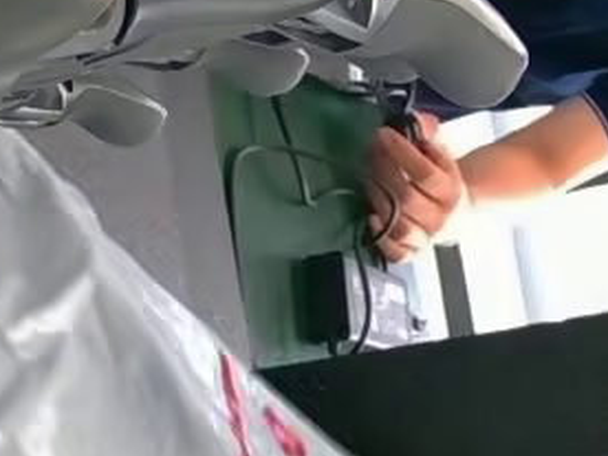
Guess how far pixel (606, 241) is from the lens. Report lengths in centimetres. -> 295.1 centimetres
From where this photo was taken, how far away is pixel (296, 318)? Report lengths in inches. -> 21.5 inches
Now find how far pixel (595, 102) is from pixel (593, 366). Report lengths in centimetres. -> 84.1 centimetres
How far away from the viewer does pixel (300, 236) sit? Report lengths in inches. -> 22.8 inches
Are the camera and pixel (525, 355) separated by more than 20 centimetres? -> yes
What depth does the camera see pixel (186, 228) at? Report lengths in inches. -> 16.4 inches
